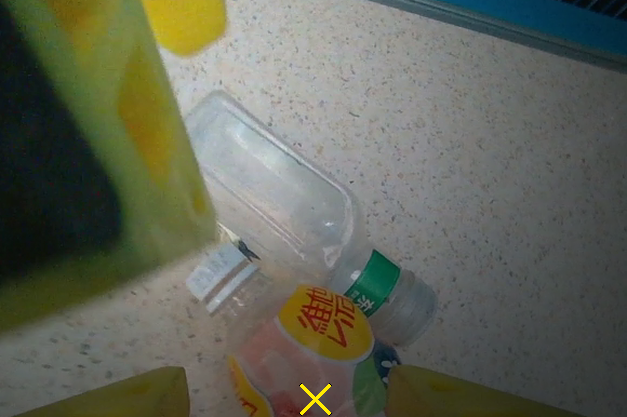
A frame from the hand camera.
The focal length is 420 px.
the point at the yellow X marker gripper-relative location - 1 cm right, then 6 cm down, then 5 cm forward
